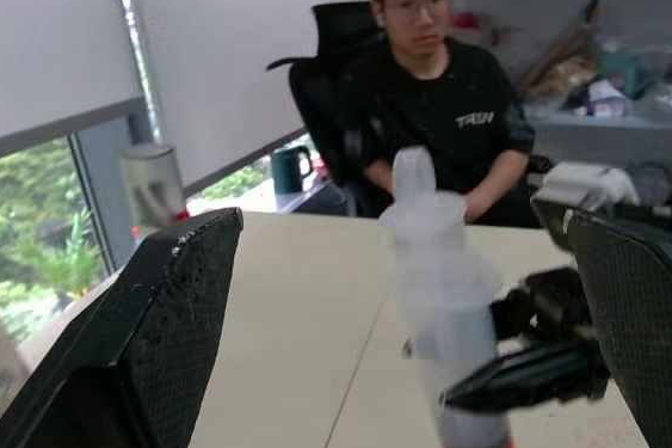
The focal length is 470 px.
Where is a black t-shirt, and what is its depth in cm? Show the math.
Pixel: (466, 115)
Endpoints: (347, 126), (522, 110)
Size in the image = sqrt((522 - 347)**2 + (126 - 110)**2) = 176 px
Actual size ~ 41.5 cm
Depth = focal length * actual size / size in the image = 470 * 41.5 / 176 = 110.8 cm
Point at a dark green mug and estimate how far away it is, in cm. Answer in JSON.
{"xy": [284, 163], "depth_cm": 146.2}
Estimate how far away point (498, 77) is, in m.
1.086
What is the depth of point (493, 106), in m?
1.061
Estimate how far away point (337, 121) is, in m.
1.061
